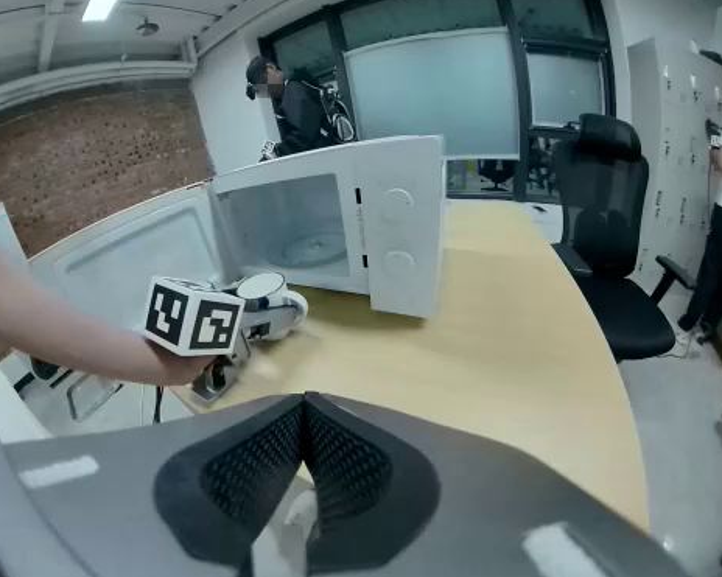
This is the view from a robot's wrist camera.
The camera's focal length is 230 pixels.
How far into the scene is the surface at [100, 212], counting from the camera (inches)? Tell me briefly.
From the lens, the surface at [100, 212] is about 60.0in away.

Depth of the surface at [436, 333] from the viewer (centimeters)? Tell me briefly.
The surface at [436, 333] is at a depth of 33.6cm.

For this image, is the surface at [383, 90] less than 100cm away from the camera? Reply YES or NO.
NO

